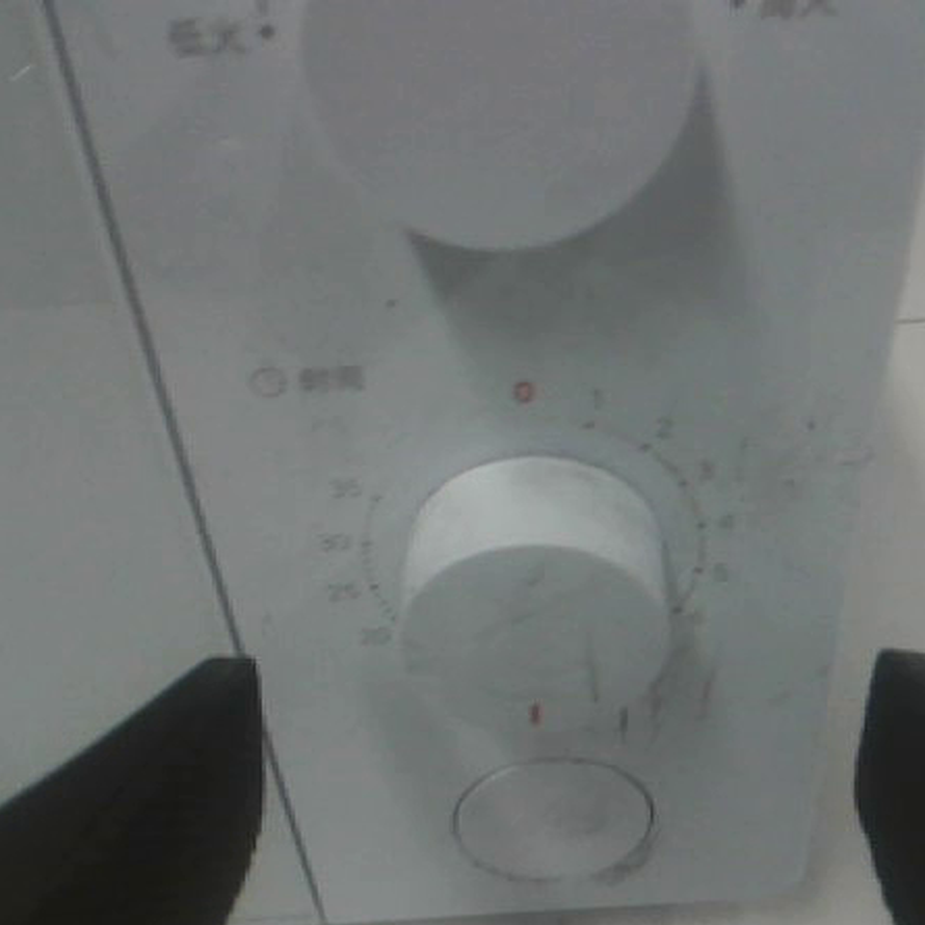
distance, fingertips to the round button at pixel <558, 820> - 7.5 cm
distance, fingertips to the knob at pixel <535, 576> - 2.0 cm
